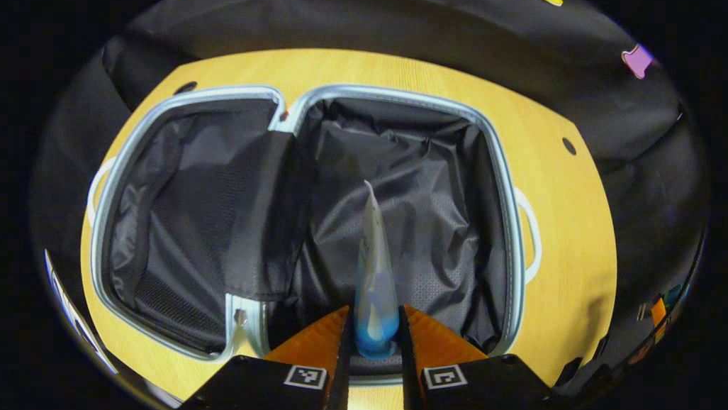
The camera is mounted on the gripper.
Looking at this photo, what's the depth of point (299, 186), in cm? 20.3 cm
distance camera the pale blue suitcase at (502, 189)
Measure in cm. 19.6 cm
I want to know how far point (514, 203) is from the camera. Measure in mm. 184 mm
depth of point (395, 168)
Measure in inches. 10.0 in
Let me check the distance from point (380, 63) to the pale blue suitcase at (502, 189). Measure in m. 0.347 m
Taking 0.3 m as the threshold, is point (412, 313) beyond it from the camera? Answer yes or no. No
